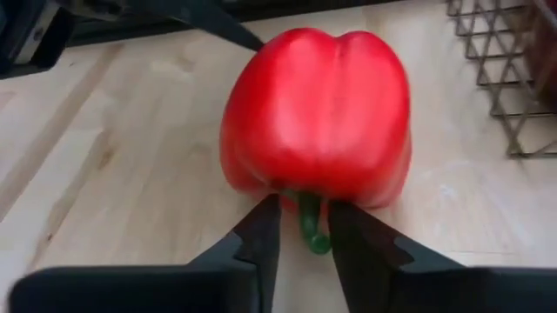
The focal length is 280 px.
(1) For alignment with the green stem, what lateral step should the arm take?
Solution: Roughly 0.004 meters to the right.
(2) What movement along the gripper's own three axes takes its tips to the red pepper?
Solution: Roughly 0.001 meters to the right, 0.026 meters up and 0.007 meters back.
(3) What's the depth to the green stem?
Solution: I'd say 0.105 meters.
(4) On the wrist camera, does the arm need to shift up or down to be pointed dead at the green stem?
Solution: Down.
